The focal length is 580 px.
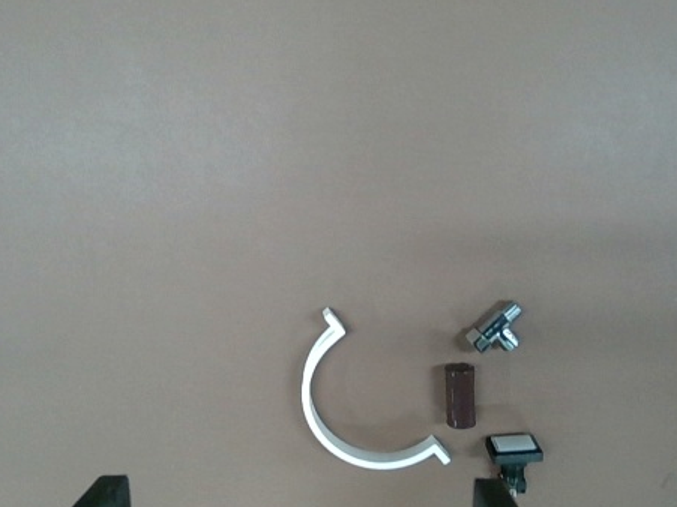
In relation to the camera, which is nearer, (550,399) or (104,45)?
(104,45)

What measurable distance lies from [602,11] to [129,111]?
17.75 inches

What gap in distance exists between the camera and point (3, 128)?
0.554 m

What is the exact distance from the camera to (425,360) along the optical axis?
587mm

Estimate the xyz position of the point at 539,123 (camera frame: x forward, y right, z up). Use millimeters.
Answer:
(562, 192, 123)

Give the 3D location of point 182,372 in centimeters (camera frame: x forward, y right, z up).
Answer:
(58.4, -15.9, -12.2)

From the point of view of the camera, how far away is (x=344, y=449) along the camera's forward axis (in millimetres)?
583

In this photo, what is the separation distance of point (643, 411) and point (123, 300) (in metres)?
0.547

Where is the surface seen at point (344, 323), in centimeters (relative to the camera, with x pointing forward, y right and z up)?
(58.1, 0.6, -7.1)

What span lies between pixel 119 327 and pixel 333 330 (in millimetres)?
215

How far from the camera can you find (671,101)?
22.13 inches

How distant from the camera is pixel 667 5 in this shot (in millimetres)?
552

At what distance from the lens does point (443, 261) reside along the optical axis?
1.888 feet

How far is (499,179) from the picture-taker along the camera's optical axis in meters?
0.568

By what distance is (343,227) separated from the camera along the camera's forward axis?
570 mm

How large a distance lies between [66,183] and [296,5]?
0.274 meters

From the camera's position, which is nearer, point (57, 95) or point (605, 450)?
point (57, 95)

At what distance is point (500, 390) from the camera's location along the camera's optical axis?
1.943 ft

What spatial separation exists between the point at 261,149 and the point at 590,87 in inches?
12.48

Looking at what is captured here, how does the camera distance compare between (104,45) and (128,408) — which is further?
(128,408)

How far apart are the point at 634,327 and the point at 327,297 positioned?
0.314 meters
